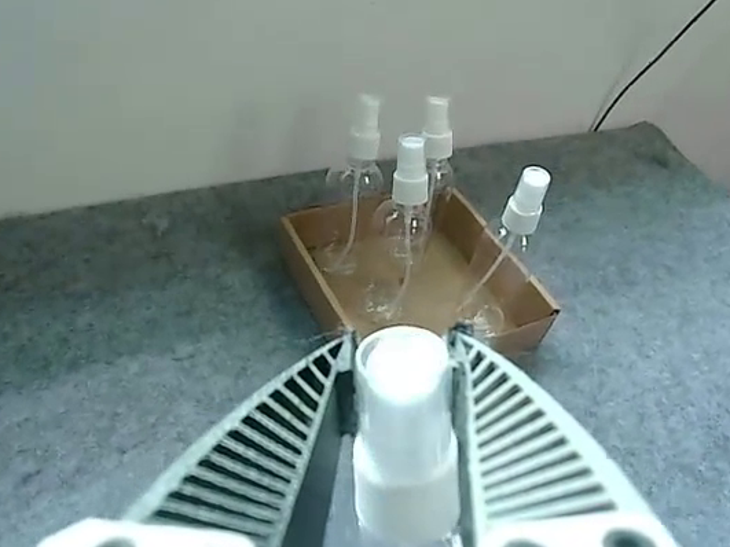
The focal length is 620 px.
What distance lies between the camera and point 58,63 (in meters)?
0.42

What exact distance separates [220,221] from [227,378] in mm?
135

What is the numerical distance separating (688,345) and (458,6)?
320 millimetres

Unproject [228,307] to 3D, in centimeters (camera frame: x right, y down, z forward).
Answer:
(-9.0, 2.2, 41.2)

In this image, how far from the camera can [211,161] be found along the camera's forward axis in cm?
52.8

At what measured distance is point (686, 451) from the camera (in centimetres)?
38.9

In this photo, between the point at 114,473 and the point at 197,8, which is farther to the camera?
the point at 197,8

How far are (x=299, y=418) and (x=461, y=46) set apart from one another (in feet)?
1.63

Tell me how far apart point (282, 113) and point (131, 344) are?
235 millimetres

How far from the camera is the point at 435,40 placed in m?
0.52

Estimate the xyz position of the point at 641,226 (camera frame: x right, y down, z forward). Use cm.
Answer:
(23.6, -4.0, 52.3)

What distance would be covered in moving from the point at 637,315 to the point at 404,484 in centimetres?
38.7

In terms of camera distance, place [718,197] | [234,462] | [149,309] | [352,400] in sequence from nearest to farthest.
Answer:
[234,462] → [352,400] → [149,309] → [718,197]

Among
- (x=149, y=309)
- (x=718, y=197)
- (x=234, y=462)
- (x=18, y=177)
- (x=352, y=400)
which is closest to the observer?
(x=234, y=462)

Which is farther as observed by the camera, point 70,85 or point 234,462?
point 70,85

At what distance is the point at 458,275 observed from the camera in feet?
1.50

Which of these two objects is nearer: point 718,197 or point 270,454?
point 270,454

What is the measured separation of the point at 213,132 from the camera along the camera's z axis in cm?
50.9

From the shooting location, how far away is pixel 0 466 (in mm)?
327

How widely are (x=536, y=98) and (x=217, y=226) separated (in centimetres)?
35.3

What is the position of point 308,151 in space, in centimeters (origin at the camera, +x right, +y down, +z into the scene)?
(-5.1, -11.0, 56.0)

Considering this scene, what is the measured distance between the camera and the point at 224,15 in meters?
0.44

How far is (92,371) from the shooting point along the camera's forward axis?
36.9 cm
